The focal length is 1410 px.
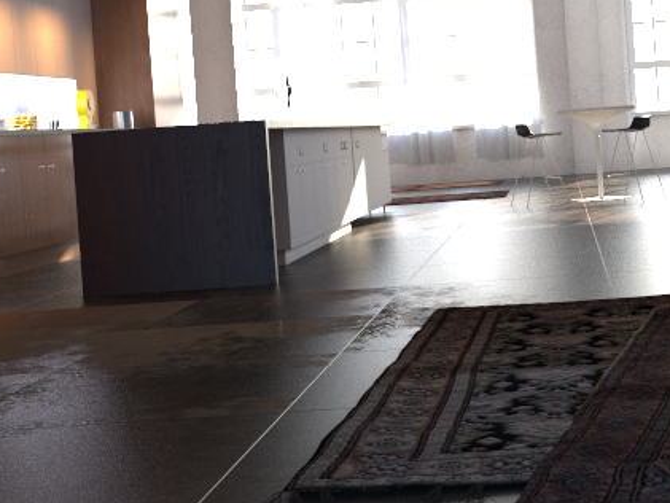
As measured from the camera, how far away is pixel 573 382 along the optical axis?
4.31 m

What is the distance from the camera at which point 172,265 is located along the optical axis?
845cm

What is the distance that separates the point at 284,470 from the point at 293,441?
1.09 feet

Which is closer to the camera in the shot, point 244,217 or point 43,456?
point 43,456

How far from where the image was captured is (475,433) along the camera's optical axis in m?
3.76

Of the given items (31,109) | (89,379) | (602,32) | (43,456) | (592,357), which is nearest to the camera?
(43,456)

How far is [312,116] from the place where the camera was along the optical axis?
2191 centimetres

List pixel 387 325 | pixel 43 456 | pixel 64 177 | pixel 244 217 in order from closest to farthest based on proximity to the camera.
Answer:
pixel 43 456 < pixel 387 325 < pixel 244 217 < pixel 64 177

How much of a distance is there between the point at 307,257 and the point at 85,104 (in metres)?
3.87

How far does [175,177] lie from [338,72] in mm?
13940

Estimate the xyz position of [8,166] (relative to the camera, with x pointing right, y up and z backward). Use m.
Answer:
(-2.31, 0.62, -10.43)

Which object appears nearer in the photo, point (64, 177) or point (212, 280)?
point (212, 280)

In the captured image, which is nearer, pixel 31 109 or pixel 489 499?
pixel 489 499

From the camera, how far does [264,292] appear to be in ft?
26.2

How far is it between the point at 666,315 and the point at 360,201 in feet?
24.0

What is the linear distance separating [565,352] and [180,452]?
1.55m

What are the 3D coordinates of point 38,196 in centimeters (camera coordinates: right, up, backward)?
(-220, 43, -1097)

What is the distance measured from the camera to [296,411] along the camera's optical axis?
4.42 meters

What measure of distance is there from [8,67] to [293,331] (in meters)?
6.52

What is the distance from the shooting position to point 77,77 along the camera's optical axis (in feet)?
44.6

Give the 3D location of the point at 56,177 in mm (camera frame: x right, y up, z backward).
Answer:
(-2150, 590, -11353)

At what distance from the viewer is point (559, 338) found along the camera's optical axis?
5.25 metres

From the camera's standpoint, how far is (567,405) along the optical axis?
402 cm
